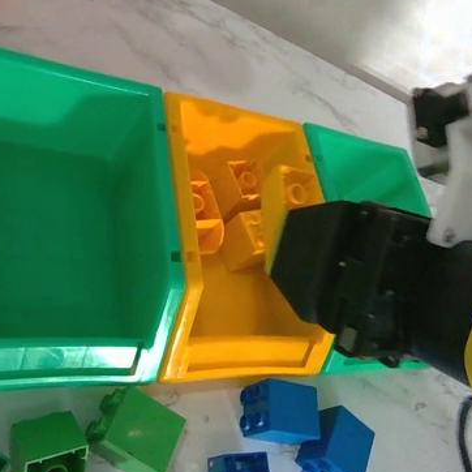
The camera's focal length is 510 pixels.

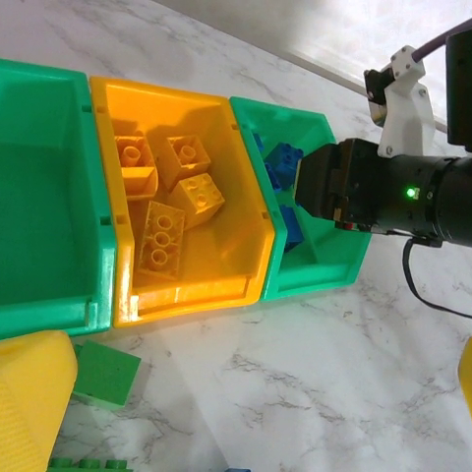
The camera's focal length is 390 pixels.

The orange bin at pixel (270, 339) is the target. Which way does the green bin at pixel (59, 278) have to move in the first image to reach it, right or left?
Right
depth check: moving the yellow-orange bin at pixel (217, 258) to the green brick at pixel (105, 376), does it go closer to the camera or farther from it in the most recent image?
Closer
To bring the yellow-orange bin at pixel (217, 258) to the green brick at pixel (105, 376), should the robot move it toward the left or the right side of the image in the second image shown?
Left
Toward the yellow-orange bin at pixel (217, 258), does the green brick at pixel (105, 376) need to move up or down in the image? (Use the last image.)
Up
